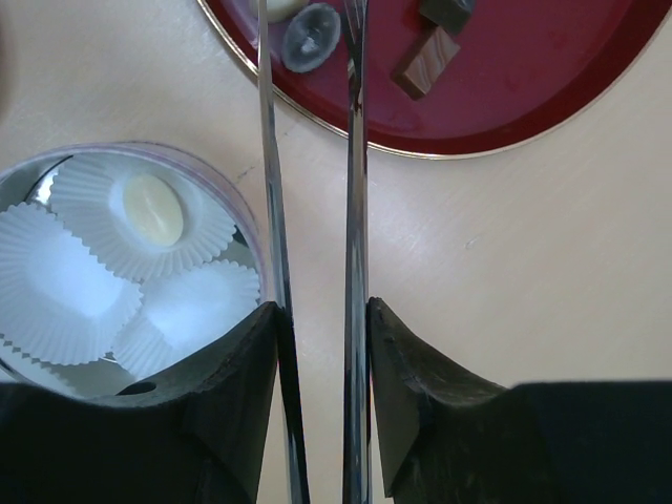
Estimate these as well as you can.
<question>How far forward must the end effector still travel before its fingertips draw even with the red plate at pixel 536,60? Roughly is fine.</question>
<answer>Around 17 centimetres</answer>
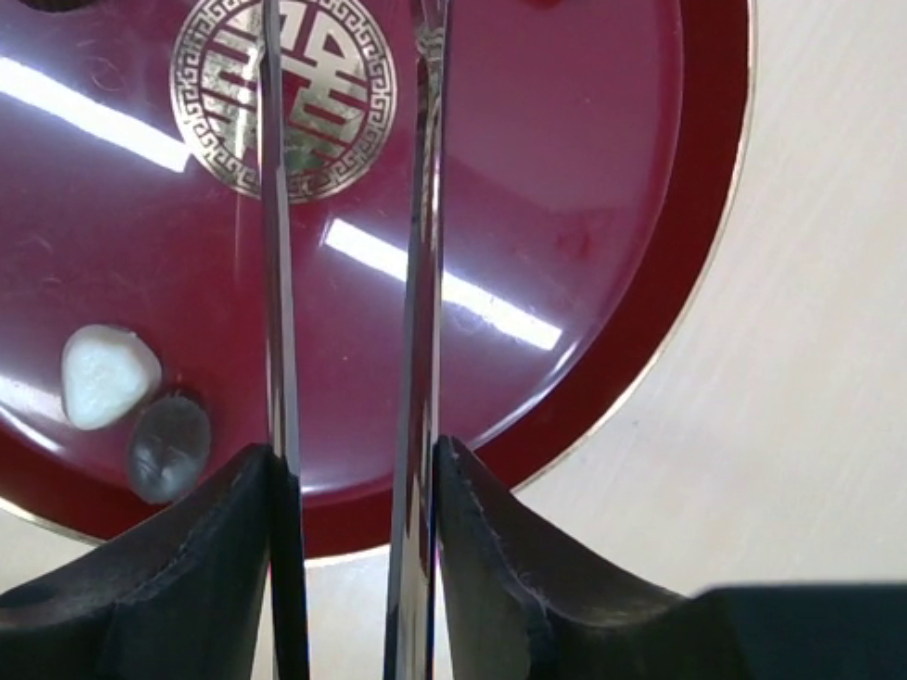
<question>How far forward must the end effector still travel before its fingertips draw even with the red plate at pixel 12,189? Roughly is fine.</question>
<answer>Around 10 centimetres</answer>
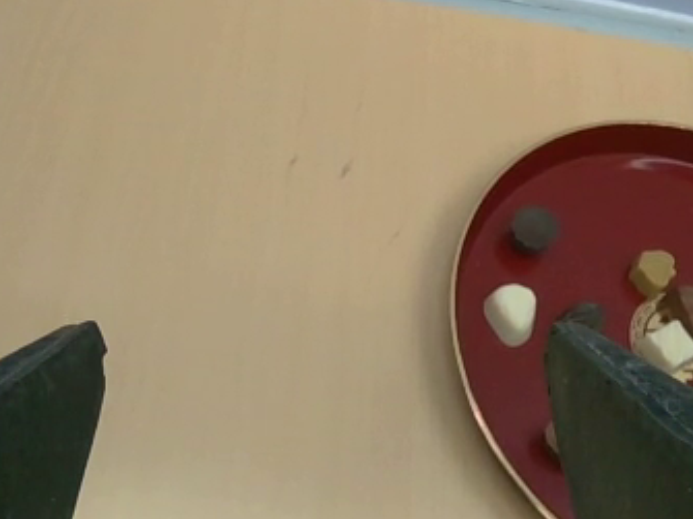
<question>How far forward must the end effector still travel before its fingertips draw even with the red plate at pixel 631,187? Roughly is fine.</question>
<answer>Around 29 centimetres</answer>
